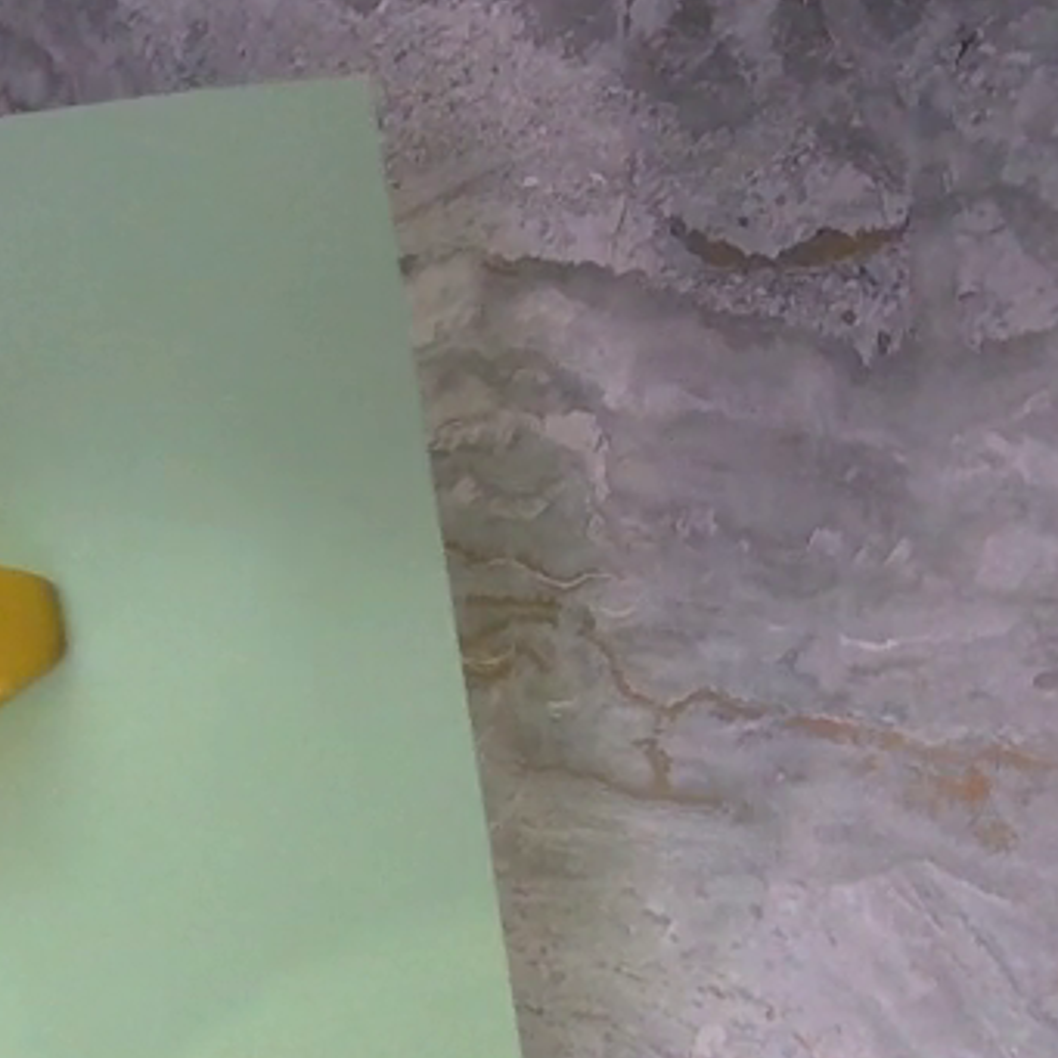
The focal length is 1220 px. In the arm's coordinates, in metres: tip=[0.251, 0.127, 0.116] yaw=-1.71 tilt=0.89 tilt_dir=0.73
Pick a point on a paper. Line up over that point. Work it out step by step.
Paper: pixel (200, 699)
Going straight down, the gripper lands at: (982, 771)
Gap right in the picture ~ -0.095 m
Gap up in the picture ~ 0.011 m
Picture right, in the arm's axes = (cos(yaw), sin(yaw)) = (cos(-1.71), sin(-1.71)) = (-0.139, -0.990)
Picture up, in the arm's axes = (-sin(yaw), cos(yaw)) = (0.990, -0.139)
Move = gap right * picture right + gap up * picture up = -0.095 * (-0.139, -0.990) + 0.011 * (0.990, -0.139) = (0.024, 0.093) m
Target = tip + move = (0.251, 0.127) + (0.024, 0.093) = (0.275, 0.220) m
Distance to move = sqrt(0.024**2 + 0.093**2) = 0.096 m
Lined up to begin with (within 0.02 m)? 0.096 >= 0.02, so no
